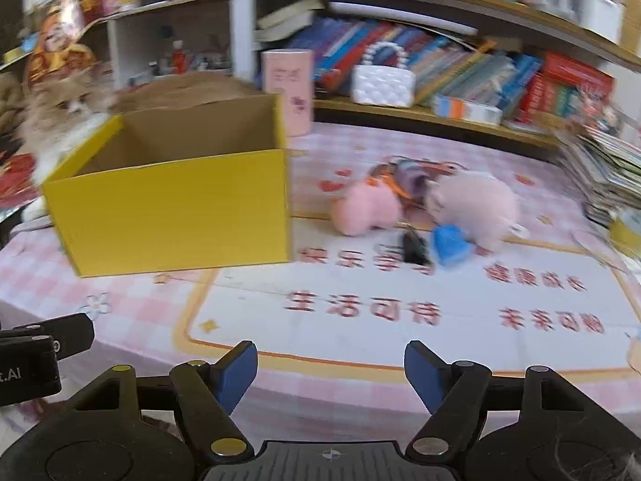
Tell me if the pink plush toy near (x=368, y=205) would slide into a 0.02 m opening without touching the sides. No.
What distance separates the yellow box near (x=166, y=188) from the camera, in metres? 0.254 m.
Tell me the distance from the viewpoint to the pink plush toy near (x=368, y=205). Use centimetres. 34.9 cm.
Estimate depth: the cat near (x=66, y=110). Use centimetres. 36.8 cm.
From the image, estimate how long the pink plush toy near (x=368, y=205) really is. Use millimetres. 75 mm.
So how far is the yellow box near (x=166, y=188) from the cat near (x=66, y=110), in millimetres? 339 mm.
